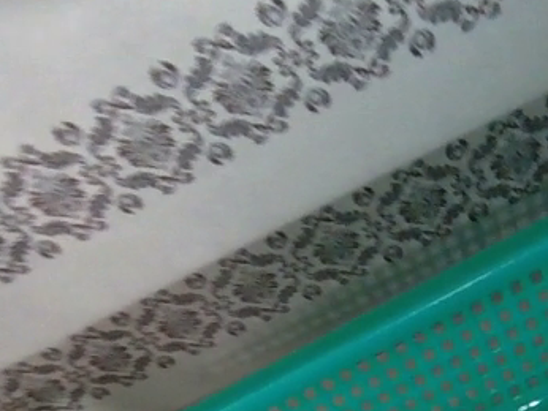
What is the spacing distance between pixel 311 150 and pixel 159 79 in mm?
96

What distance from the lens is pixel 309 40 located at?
320 mm

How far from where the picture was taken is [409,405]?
0.339 meters

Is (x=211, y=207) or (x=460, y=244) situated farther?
(x=460, y=244)

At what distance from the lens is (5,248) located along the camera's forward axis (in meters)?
0.356

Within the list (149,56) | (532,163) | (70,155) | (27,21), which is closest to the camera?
(27,21)

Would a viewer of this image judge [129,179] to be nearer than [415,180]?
Yes

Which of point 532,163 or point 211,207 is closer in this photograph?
point 211,207

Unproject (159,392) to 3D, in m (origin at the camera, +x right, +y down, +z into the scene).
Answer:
(-0.089, 0.145, 0.465)

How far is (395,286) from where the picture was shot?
0.445 metres

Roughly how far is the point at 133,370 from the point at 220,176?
0.178 meters

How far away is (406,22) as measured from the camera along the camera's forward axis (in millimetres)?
326

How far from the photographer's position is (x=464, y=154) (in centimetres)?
38.7

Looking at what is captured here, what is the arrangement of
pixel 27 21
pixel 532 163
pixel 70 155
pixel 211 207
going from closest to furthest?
1. pixel 27 21
2. pixel 70 155
3. pixel 211 207
4. pixel 532 163

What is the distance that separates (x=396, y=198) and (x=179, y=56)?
164 millimetres

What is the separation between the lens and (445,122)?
1.211 feet

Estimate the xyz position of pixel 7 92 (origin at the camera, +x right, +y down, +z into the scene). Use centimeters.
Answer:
(-13.1, -5.6, 30.1)

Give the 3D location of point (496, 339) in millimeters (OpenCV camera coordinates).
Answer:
(114, 69, 327)

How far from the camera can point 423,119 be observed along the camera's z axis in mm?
365

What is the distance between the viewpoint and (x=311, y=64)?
0.328 metres

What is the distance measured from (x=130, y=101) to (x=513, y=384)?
0.838 ft

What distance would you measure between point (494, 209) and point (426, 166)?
0.218 ft

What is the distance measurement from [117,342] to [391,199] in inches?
8.21
